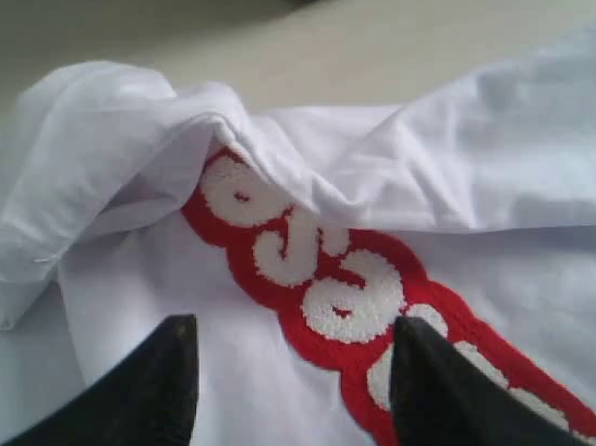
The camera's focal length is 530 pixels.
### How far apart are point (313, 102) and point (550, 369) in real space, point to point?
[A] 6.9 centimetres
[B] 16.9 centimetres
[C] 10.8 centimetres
B

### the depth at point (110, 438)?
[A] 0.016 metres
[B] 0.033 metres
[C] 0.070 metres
C

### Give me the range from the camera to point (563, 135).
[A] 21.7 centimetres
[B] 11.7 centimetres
A

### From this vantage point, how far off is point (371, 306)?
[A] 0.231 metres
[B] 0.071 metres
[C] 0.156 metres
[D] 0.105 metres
A

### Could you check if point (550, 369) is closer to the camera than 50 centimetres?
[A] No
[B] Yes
B

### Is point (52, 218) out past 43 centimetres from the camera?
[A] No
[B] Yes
A

